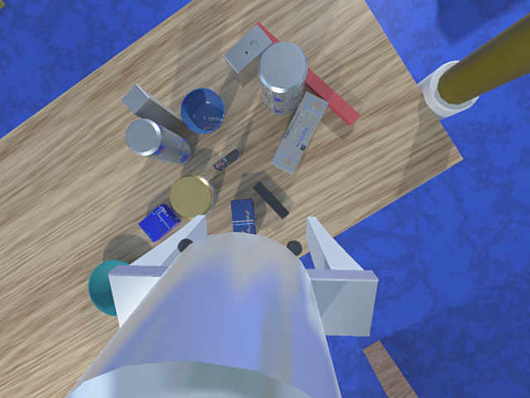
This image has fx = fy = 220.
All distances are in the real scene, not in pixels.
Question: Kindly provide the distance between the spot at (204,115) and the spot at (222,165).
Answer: Approx. 11.4 centimeters.

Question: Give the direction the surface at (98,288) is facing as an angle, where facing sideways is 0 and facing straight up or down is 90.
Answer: Approx. 48 degrees.

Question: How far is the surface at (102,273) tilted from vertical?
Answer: Approx. 47 degrees.

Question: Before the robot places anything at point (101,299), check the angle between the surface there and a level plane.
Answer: Approx. 45 degrees.

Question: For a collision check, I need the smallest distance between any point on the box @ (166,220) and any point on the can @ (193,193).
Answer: Approx. 1.6 centimeters.

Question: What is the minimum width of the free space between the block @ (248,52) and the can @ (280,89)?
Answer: Approx. 2.7 centimeters.

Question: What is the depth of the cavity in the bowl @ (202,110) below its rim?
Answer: Approx. 3.2 centimeters.

